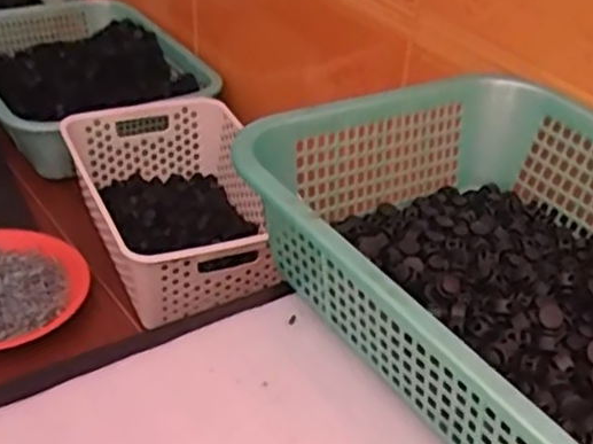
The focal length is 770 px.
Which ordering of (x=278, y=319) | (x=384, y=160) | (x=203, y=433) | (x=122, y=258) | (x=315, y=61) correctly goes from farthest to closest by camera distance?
1. (x=315, y=61)
2. (x=122, y=258)
3. (x=384, y=160)
4. (x=278, y=319)
5. (x=203, y=433)

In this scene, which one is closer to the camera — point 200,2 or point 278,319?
point 278,319

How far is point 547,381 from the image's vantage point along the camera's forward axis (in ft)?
1.47

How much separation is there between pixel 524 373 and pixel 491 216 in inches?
7.90

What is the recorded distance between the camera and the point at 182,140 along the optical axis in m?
1.06

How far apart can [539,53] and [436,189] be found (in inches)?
5.90

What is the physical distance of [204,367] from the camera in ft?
1.59

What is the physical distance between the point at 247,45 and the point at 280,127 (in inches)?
26.76

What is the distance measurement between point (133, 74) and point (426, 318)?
0.88 meters

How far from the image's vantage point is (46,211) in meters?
1.07

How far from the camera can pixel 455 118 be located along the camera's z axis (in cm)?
65.4

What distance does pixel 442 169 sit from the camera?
0.66 m

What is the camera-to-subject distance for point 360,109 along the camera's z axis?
0.59 m

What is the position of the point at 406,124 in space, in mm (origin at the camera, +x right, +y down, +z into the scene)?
(89, -77, 624)

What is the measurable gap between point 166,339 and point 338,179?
0.19 metres

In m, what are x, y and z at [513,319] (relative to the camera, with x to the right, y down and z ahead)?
(0.143, 0.064, 0.494)

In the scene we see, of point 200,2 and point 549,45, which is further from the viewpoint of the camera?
point 200,2

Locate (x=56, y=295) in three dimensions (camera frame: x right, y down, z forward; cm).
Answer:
(-26.3, 8.2, 84.9)

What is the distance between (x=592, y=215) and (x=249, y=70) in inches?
26.77

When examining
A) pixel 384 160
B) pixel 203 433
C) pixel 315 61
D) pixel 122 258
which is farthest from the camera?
pixel 315 61

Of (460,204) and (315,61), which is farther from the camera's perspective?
(315,61)

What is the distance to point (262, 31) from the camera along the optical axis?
1.23 m

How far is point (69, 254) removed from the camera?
89.1 centimetres
